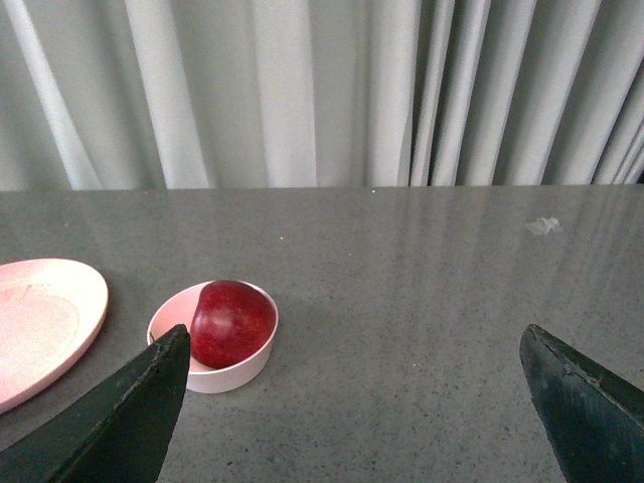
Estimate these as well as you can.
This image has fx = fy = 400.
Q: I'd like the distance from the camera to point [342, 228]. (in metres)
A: 0.612 m.
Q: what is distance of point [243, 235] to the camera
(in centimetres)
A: 59.6 cm.
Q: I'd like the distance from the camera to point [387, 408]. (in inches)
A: 13.8 in.
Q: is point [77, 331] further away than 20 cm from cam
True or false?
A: True.
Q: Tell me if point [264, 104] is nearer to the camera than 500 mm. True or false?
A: False.
